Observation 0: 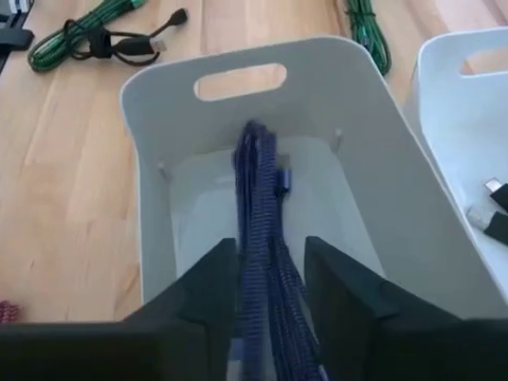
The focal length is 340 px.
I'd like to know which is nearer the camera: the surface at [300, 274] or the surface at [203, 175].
surface at [300, 274]
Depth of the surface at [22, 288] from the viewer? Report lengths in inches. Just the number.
8.3
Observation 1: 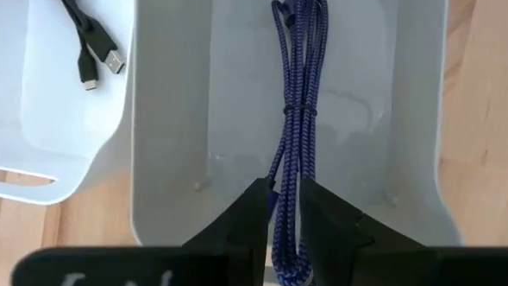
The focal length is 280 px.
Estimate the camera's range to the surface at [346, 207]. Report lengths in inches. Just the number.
3.1
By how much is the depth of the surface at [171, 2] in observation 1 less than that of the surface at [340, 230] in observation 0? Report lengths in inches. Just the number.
2.9
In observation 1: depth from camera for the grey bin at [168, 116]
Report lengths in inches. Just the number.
5.9
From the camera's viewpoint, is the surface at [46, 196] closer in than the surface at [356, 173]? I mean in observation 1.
Yes
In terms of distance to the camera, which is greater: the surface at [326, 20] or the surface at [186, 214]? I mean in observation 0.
surface at [326, 20]
